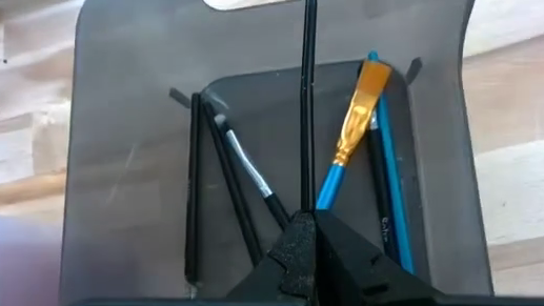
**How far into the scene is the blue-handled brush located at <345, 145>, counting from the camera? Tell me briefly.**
16.6 cm.

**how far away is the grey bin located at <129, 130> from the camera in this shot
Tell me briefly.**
It's about 20.8 cm away.

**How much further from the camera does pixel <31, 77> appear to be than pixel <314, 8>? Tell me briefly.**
By about 3.8 cm.

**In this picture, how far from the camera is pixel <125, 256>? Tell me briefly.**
I'd estimate 19.1 cm.

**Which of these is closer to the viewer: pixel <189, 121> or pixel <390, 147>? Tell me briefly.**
pixel <390, 147>

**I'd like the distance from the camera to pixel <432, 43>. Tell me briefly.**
Around 17.7 cm.

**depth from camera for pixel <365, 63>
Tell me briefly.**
That's 17.9 cm.

